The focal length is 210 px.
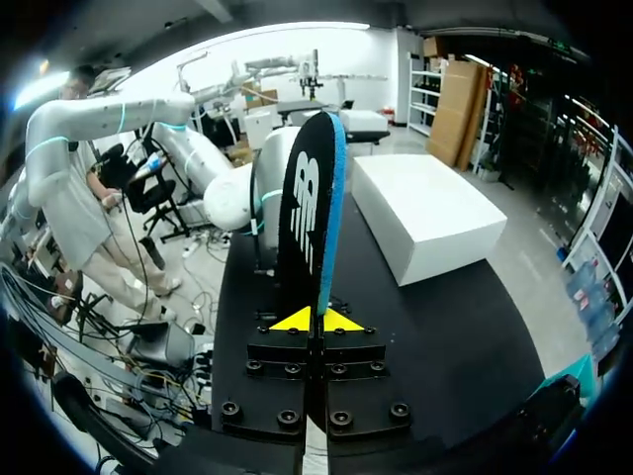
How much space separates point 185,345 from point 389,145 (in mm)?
3757

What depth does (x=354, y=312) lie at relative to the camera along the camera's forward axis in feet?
1.29

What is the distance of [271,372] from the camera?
6.7cm

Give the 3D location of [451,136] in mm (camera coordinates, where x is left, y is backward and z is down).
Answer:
(-2024, -2433, -1452)

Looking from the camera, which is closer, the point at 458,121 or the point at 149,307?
the point at 149,307

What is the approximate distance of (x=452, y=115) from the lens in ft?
7.52

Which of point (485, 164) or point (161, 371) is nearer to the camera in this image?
point (161, 371)

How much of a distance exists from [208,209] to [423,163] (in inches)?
23.48

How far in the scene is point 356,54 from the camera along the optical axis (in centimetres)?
312.9

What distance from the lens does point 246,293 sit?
438 millimetres

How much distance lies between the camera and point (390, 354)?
0.32 meters

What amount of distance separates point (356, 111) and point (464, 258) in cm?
154.6

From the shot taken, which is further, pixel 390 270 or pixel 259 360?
pixel 390 270

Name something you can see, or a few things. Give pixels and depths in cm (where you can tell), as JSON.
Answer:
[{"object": "insole", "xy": [312, 213]}, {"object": "white shoebox", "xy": [425, 213], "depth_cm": 38.5}]

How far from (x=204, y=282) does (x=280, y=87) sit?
3718mm

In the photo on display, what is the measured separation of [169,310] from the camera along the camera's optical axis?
1.12 m

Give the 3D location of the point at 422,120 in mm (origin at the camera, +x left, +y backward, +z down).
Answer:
(-2547, -4051, -2702)

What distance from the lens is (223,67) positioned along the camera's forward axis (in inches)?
116.39
